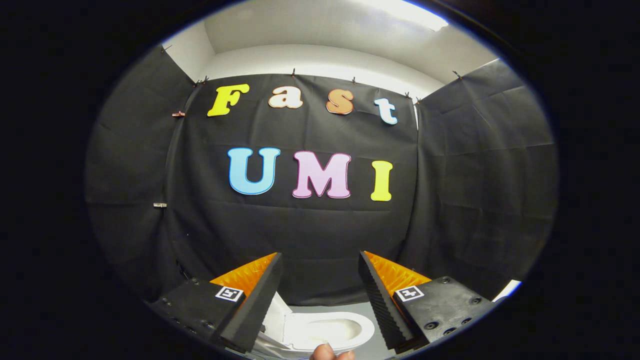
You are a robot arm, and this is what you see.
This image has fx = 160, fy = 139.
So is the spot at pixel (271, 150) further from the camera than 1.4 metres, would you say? No.
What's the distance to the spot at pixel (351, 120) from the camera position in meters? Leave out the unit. 1.109
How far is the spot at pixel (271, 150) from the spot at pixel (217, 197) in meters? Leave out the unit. 0.497
